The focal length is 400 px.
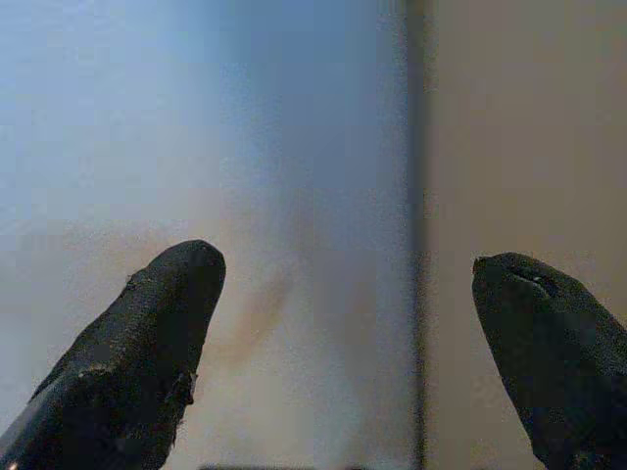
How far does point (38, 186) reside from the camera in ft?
0.422

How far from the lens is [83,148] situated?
5.19 inches

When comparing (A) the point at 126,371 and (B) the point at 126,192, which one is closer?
(A) the point at 126,371

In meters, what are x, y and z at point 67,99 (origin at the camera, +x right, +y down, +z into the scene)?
(-0.077, -0.043, 0.124)

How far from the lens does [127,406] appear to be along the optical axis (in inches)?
2.36

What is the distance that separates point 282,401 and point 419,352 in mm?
177

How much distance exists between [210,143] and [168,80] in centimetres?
2.8

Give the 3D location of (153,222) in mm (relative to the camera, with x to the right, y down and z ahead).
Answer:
(-64, -5, 158)

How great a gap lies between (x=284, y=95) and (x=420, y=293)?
22.3cm

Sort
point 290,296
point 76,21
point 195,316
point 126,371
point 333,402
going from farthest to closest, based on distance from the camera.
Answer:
1. point 333,402
2. point 290,296
3. point 76,21
4. point 195,316
5. point 126,371

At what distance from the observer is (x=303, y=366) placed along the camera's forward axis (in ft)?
0.908

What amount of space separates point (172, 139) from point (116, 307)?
0.096 meters

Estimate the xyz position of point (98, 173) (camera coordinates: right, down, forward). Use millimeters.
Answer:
(-75, -22, 138)

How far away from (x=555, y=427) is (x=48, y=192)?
0.152 metres

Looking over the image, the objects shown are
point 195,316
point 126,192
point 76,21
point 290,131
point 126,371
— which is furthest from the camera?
point 290,131

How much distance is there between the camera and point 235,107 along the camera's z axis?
157mm

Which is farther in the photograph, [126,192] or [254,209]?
[254,209]

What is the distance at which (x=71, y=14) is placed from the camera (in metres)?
0.115

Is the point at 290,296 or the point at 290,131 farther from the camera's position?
the point at 290,296

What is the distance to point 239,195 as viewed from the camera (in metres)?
0.177

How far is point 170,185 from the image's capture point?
156mm

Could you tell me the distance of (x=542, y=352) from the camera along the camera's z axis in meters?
0.074

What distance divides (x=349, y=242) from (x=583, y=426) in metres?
0.181
